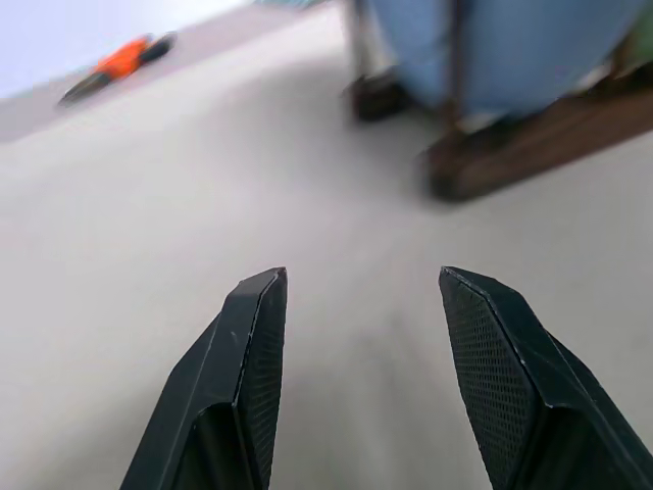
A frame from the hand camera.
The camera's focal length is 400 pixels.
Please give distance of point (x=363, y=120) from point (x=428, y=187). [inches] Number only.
2.9

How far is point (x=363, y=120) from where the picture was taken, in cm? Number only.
23.3

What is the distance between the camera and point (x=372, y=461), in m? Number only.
0.095

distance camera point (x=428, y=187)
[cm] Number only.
18.0

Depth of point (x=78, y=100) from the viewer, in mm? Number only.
414

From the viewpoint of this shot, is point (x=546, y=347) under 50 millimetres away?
No.

